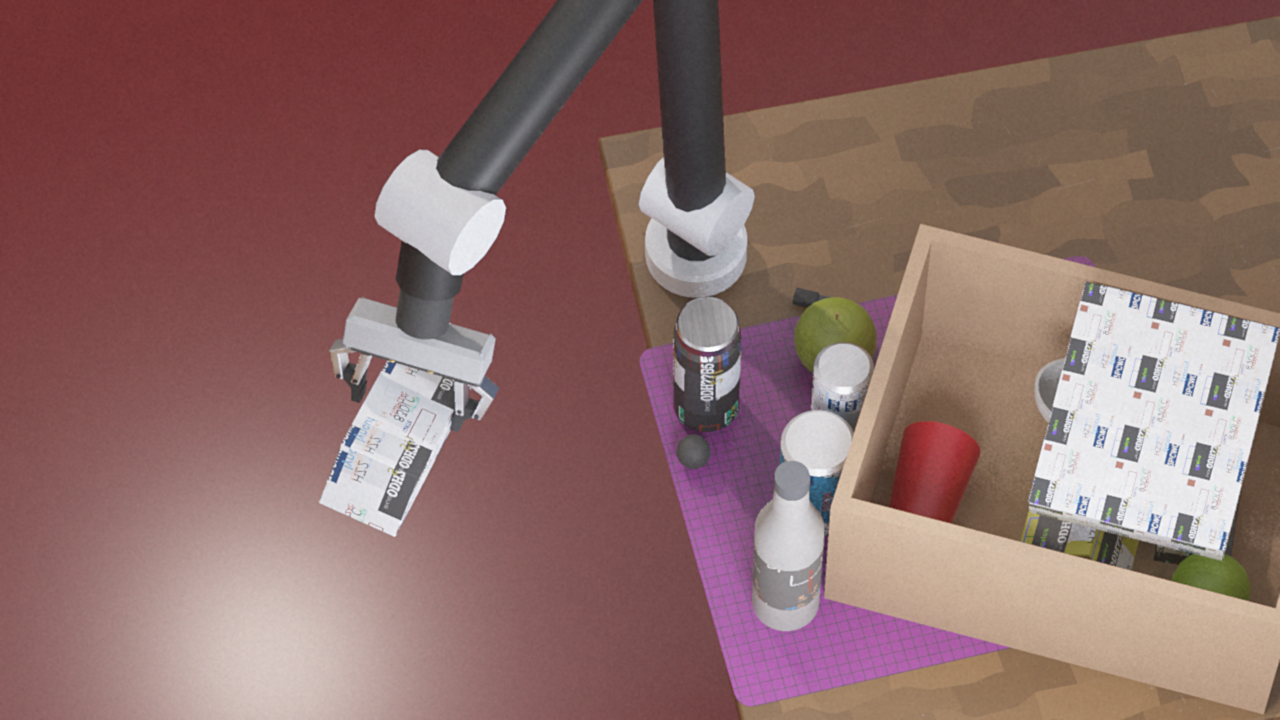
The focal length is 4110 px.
From the look of it, the cup seen at (x=933, y=470) is 3.7 metres from the camera.
The range from the camera to the bottle seen at (x=788, y=552) is 3.5 metres.
The spot at pixel (x=29, y=479) is farther from the camera than the spot at pixel (x=707, y=314) by 0.9 metres.
The estimated depth of the ball seen at (x=693, y=451) from the camera is 3.7 metres.
As for the box seen at (x=391, y=447) and the spot at pixel (x=26, y=474), the farther away is the spot at pixel (x=26, y=474).
The camera is separated from the spot at pixel (x=1194, y=365) by 3.5 metres.
The camera is separated from the spot at pixel (x=1017, y=636) by 3.6 metres.
The spot at pixel (x=788, y=666) lies at roughly 3.6 metres from the camera.
